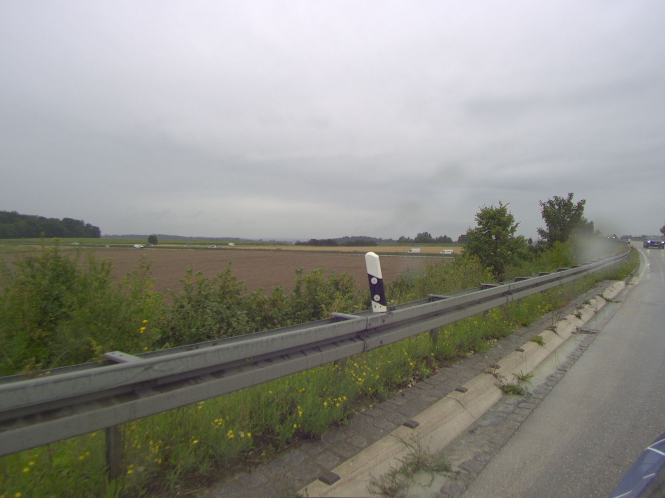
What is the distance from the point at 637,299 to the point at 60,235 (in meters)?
13.4

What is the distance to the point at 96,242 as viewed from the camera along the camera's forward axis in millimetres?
5496

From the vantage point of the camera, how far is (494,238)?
22726 mm

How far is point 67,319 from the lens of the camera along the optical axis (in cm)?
500

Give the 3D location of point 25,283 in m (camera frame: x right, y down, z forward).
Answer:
(-3.69, 0.40, 4.93)

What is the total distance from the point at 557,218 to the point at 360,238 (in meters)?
34.4

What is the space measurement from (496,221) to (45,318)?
2191 centimetres

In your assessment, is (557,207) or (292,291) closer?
(292,291)

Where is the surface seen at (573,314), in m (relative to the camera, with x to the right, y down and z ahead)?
(4.77, 1.25, 8.20)

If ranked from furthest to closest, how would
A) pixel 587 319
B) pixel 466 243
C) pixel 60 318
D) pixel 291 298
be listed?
pixel 466 243, pixel 291 298, pixel 587 319, pixel 60 318

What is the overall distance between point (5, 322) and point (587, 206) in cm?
3766

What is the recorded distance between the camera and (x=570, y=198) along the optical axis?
3397 centimetres

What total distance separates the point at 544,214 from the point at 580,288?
25.6m

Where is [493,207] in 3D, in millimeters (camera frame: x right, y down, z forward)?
(9160, -2253, 23506)

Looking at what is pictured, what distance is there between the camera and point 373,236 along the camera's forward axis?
3.79m

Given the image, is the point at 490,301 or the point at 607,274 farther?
the point at 607,274

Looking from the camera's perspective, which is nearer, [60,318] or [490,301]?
[60,318]

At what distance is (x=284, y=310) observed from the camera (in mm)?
10029

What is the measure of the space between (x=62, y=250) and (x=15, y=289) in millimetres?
743

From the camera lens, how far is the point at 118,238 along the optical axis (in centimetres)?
572

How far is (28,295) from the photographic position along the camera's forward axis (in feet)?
15.2

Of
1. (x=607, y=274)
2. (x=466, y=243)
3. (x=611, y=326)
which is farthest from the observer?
(x=466, y=243)

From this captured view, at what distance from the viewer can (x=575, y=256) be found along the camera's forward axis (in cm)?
2654
